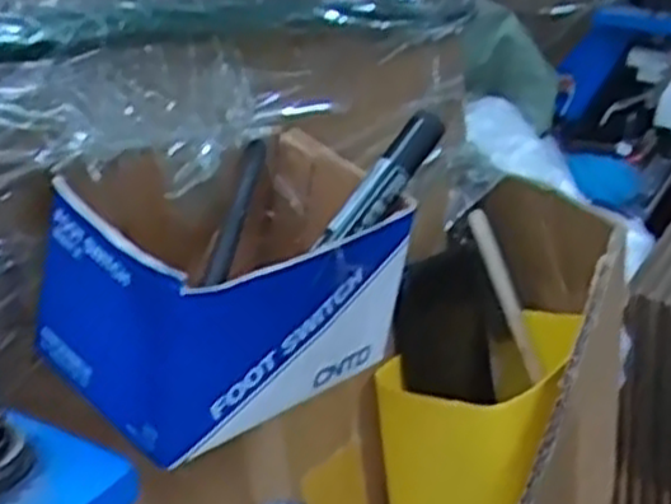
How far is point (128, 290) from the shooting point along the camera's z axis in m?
0.296

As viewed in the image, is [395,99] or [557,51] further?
[557,51]

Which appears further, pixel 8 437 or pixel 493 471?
pixel 493 471

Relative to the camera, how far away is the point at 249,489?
1.497 feet

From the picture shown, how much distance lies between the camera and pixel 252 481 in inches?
17.98

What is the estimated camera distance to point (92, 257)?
30.5cm

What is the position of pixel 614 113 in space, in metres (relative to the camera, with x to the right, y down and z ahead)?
(0.367, -0.182, 1.210)

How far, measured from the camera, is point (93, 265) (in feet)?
1.009

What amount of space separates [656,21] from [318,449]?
818 millimetres

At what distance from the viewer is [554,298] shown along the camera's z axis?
0.620 meters

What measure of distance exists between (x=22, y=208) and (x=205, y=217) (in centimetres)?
7.4

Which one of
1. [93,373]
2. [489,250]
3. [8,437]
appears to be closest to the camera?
[8,437]

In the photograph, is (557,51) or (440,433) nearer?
(440,433)

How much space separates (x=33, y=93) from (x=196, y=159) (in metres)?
0.072

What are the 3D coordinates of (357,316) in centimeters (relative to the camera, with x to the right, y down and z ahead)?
(0.9, 2.5, 36.3)

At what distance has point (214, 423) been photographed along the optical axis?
0.315m

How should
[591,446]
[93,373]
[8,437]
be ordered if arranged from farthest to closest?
[591,446] > [93,373] > [8,437]

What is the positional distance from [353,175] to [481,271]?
8.82 inches

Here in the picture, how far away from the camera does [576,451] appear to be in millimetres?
505

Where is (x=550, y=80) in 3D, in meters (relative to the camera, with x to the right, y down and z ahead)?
(0.262, -0.208, 1.120)

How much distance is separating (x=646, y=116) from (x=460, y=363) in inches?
31.84

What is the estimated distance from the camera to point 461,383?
567mm

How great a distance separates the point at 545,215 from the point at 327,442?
0.209 m
